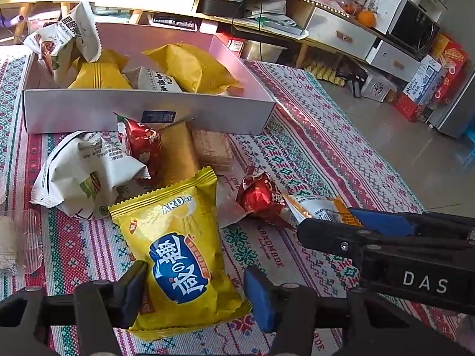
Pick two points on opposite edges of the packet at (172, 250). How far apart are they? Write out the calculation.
Actual size ≈ 6.7 cm
Edge pixels: (156, 190), (193, 329)
Apparent size = √((193 - 156)² + (329 - 190)²) = 144 px
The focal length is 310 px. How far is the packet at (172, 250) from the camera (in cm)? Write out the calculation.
Depth = focal length · actual size / apparent size = 310 · 6.7 / 144 = 14.4 cm
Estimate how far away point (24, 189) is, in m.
0.209
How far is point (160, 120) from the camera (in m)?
0.275
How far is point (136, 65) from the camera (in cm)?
37.1
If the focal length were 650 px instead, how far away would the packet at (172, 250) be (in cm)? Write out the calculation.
Depth = focal length · actual size / apparent size = 650 · 6.7 / 144 = 30.2 cm
